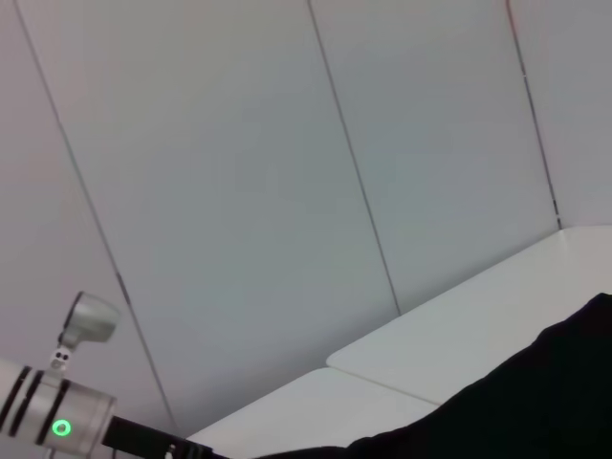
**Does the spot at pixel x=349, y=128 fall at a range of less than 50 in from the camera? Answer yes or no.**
Yes.

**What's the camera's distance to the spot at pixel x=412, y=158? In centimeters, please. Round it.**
97 cm.

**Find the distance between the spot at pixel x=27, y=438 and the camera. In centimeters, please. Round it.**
43 cm.

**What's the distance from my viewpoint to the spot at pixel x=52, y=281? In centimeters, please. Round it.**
73 cm.

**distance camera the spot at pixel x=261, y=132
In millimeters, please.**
846 mm.

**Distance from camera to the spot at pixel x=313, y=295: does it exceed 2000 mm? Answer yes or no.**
No.

